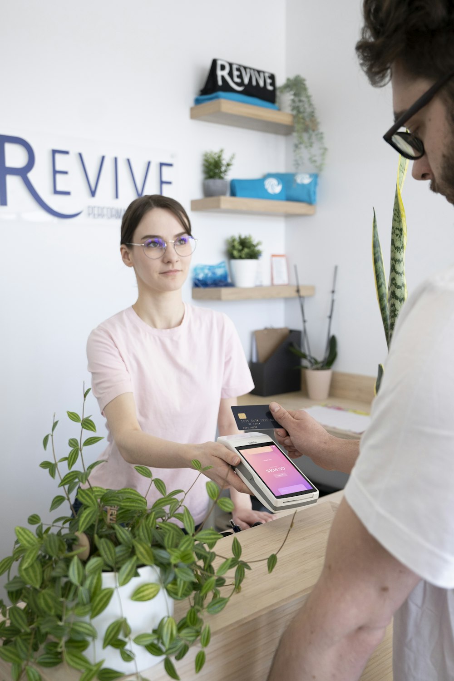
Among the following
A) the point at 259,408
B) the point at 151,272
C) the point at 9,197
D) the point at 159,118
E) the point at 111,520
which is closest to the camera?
the point at 111,520

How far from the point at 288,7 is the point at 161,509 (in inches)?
135

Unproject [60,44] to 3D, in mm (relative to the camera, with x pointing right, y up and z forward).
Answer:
(-710, 1264, 2598)

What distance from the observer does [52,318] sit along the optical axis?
265 cm

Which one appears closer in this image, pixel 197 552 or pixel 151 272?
pixel 197 552

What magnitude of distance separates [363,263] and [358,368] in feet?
1.84

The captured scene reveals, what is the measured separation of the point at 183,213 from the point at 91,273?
3.17 feet

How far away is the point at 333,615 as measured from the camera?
660mm

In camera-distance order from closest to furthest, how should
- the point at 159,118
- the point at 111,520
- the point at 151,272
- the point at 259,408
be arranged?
1. the point at 111,520
2. the point at 259,408
3. the point at 151,272
4. the point at 159,118

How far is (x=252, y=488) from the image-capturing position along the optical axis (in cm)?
112

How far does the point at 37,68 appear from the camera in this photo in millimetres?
2527

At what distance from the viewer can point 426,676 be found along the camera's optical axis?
0.79 m

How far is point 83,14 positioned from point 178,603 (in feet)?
8.43

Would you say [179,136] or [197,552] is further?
[179,136]

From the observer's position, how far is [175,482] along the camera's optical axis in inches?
69.9

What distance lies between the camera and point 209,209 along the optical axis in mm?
3104

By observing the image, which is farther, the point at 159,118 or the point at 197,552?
the point at 159,118

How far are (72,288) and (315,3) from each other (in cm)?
208

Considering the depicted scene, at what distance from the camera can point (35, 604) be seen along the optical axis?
0.73 m

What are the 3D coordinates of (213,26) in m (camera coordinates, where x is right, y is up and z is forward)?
(-0.07, 1.63, 3.16)

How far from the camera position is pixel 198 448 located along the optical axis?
1302 millimetres

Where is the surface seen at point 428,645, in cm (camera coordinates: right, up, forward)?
(26, -39, 79)

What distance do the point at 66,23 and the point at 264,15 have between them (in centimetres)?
128
